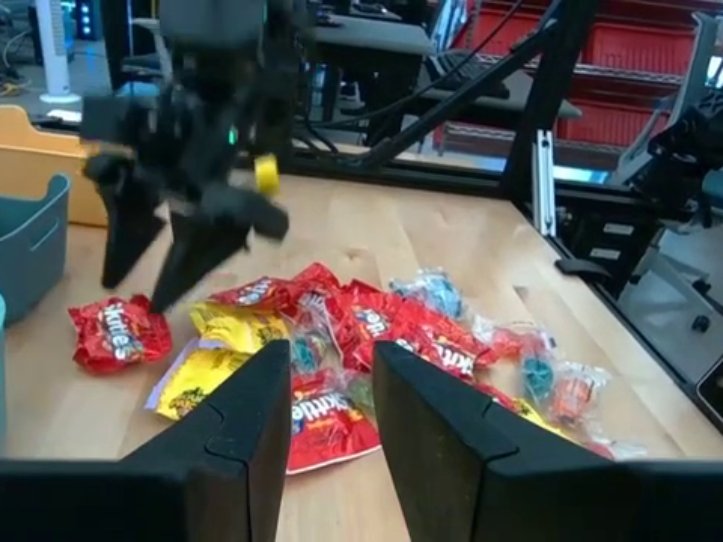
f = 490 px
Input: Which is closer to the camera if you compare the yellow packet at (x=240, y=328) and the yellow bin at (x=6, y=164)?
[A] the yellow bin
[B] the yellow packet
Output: [B] the yellow packet
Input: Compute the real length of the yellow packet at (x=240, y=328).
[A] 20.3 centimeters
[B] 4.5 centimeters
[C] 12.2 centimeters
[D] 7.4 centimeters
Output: [D] 7.4 centimeters
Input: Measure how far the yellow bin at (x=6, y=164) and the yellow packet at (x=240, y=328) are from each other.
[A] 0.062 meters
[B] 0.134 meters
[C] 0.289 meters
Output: [C] 0.289 meters
